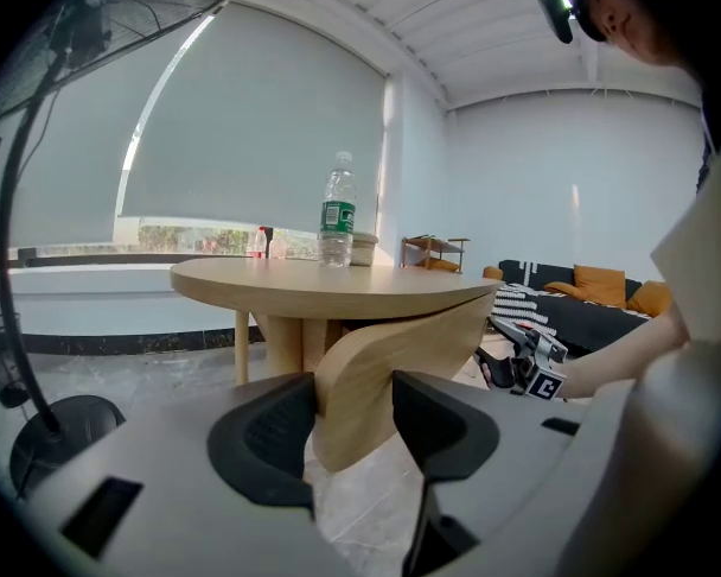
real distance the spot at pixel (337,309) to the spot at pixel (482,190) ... 9.1 feet.
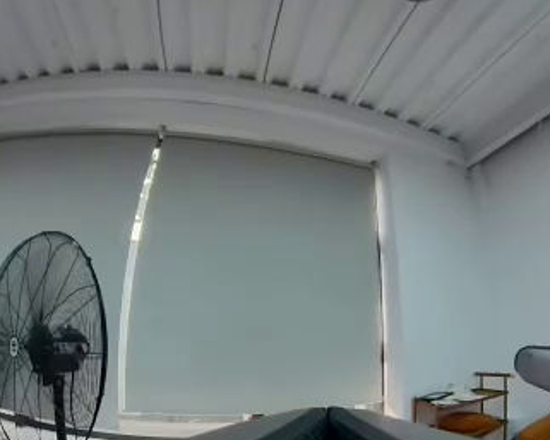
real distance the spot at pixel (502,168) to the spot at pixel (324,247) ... 6.9 feet.
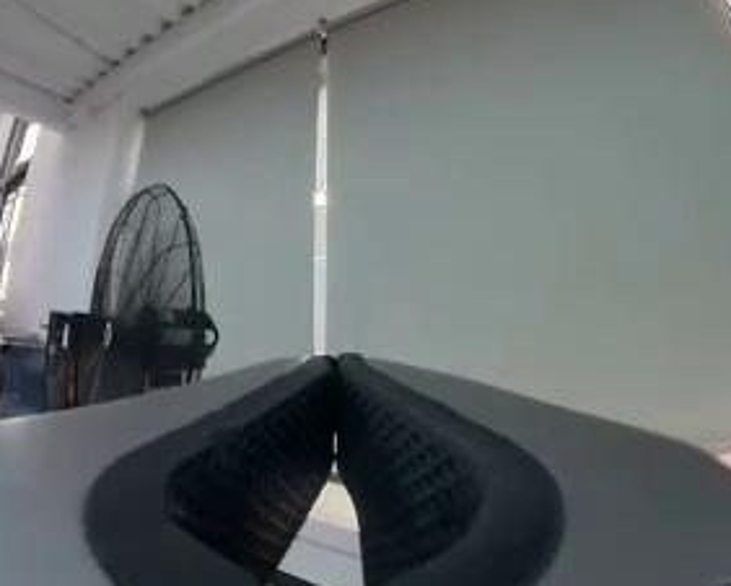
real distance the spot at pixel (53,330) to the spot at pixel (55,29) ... 7.7 feet.
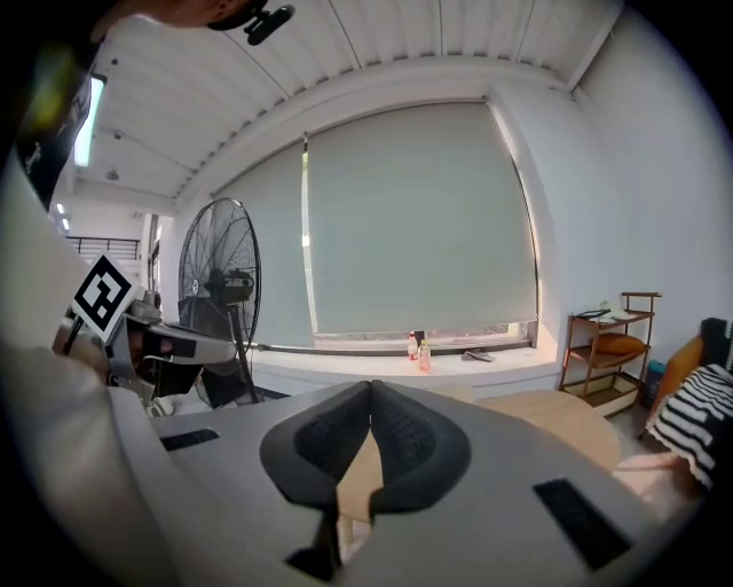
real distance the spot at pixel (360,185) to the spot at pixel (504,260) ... 4.4 feet.
